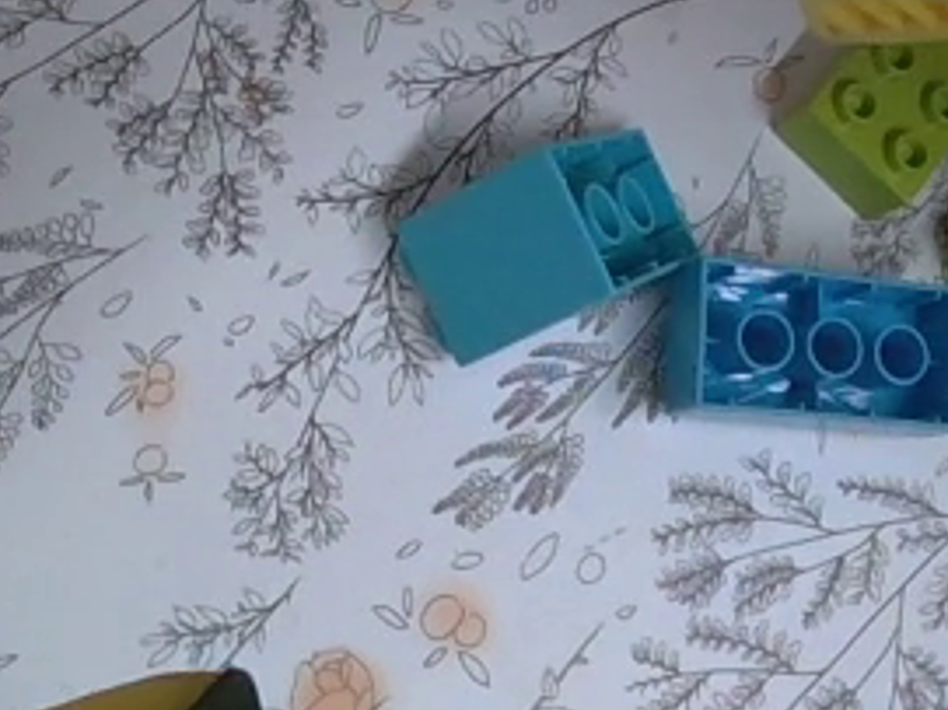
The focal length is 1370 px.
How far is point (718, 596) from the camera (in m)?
0.290
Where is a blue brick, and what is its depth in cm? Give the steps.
Pixel: (571, 225)
Edge pixels: (510, 164), (577, 314)
Apparent size = sqrt((577 - 510)**2 + (314 - 164)**2) = 164 px
Real size ~ 3.1 cm
Depth = focal length * real size / apparent size = 1370 * 3.1 / 164 = 25.9 cm
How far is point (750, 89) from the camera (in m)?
0.318
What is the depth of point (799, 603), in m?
0.296
